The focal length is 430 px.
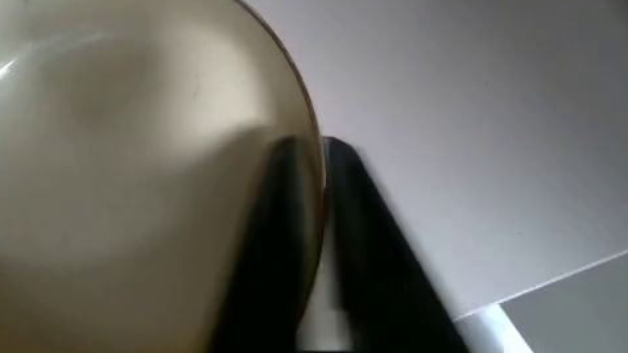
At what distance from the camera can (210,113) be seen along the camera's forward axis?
0.16 metres

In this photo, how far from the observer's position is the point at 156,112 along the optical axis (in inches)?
6.47

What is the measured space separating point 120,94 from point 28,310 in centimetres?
8.7

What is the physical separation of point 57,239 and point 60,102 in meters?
0.05

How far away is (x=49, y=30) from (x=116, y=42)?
0.03 m

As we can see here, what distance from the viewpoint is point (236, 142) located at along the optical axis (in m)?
0.16

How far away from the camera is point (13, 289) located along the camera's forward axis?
6.07 inches

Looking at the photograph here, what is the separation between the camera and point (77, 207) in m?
0.16

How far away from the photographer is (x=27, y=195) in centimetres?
16.4

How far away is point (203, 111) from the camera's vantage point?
161 mm

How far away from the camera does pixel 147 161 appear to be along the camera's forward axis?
0.543 feet

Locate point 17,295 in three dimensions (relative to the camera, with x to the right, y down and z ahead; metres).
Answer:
(-0.110, 0.044, 0.154)

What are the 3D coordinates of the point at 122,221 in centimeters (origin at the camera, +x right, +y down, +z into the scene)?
(-7.3, 1.7, 16.1)

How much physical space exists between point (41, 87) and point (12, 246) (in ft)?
0.21

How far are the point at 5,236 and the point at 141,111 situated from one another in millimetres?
71

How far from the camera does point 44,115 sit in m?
0.17

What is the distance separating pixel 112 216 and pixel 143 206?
1.2 centimetres

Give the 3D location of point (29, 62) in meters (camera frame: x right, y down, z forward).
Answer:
(-0.112, -0.045, 0.161)
